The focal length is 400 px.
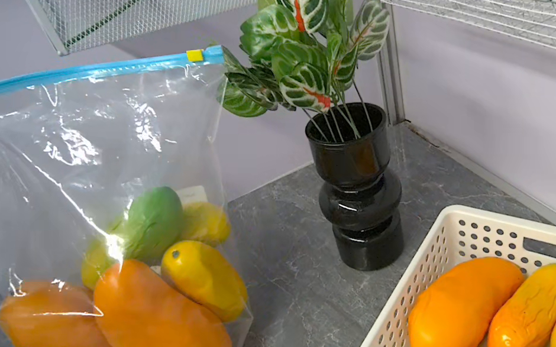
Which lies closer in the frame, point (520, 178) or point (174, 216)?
point (174, 216)

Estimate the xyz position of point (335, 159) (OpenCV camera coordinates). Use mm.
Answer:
(62, -14, 426)

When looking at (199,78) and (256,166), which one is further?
(256,166)

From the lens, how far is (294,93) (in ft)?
1.236

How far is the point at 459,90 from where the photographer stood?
0.610 meters

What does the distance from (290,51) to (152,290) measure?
23.7cm

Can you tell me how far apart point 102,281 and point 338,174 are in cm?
23.7

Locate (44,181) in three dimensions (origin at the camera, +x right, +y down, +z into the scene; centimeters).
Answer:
(-20.0, 1.1, 43.2)

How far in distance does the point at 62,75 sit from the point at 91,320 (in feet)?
0.676

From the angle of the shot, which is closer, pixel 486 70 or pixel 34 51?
pixel 486 70

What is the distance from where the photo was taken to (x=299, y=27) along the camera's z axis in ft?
1.209

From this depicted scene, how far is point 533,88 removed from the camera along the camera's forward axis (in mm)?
467

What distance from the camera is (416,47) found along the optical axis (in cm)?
68.4

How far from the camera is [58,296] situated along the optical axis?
42.3 cm

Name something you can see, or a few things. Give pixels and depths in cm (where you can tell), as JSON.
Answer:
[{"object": "cream perforated basket", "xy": [553, 234], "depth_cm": 33.9}, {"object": "black vase", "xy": [364, 201], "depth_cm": 45.2}, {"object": "clear bag", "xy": [99, 130]}]

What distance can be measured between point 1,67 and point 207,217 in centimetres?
35.1

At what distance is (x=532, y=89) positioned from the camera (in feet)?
1.540

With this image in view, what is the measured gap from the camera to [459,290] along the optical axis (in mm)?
357
